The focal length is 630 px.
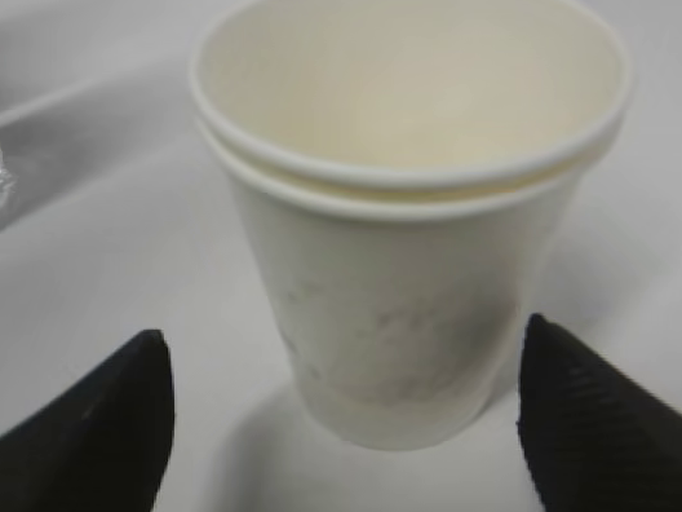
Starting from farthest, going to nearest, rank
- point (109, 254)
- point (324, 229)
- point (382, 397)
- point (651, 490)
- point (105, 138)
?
point (105, 138)
point (109, 254)
point (382, 397)
point (324, 229)
point (651, 490)

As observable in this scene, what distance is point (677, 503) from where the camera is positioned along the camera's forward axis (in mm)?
71

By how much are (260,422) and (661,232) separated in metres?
0.14

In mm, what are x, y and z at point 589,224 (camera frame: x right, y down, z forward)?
(81, -10, 206)

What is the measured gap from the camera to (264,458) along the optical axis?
15.3 centimetres

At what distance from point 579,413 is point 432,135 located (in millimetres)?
73

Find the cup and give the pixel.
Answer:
(410, 203)

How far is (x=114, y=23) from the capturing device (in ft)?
1.13

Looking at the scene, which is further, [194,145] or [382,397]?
[194,145]

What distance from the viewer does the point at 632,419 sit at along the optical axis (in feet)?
0.28

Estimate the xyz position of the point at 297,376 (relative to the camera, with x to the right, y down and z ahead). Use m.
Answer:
(-0.011, 0.029, 0.156)

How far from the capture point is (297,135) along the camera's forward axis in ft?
0.45

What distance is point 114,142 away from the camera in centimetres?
25.6

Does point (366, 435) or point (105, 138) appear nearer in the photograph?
point (366, 435)

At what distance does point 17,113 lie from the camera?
0.913 feet

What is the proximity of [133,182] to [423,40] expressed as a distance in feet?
0.45

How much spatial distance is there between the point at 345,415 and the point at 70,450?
7.6 centimetres

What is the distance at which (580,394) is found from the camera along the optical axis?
95 millimetres
